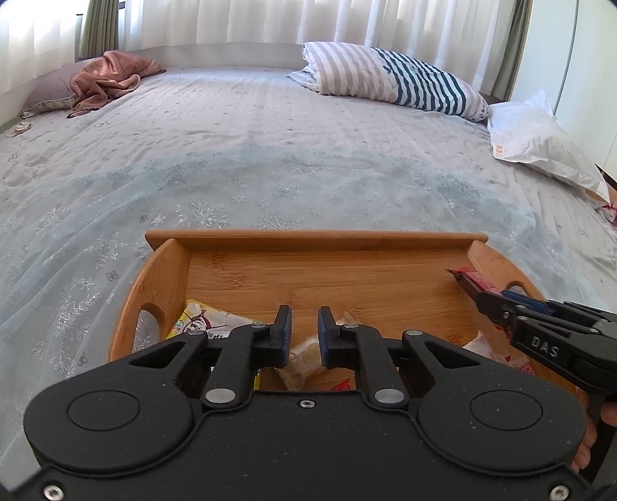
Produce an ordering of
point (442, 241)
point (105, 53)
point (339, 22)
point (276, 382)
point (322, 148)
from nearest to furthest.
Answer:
point (276, 382)
point (442, 241)
point (322, 148)
point (105, 53)
point (339, 22)

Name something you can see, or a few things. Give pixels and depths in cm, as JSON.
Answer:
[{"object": "white pillow", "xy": [540, 146], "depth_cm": 66.2}, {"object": "striped pillow", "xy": [390, 80], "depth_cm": 95.6}, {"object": "grey snowflake-patterned cover", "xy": [269, 153], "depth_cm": 41.4}, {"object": "beige wafer packet", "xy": [304, 356], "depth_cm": 17.3}, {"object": "wooden tray", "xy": [308, 240], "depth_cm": 26.2}, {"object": "red bar", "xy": [470, 279], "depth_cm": 23.1}]

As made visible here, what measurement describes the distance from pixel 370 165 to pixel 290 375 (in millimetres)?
368

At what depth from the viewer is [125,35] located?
3.176 feet

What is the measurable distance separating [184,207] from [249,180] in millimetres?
98

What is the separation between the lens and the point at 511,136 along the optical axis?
78.9cm

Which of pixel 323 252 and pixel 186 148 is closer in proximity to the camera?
pixel 323 252

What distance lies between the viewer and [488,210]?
1.183 feet

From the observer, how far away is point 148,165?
32.6 cm

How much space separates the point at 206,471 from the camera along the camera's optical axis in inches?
1.45

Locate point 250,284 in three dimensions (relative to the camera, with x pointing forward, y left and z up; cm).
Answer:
(22.9, 4.6, -3.3)

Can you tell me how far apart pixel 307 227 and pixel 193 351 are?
23.6 cm

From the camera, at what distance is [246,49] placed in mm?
1198

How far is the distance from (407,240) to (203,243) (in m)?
0.200

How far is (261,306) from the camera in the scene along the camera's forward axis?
0.214 metres

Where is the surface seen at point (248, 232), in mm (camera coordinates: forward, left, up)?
(252, 52, 10)

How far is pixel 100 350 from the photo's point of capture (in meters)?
0.158

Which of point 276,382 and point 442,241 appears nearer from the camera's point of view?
point 276,382
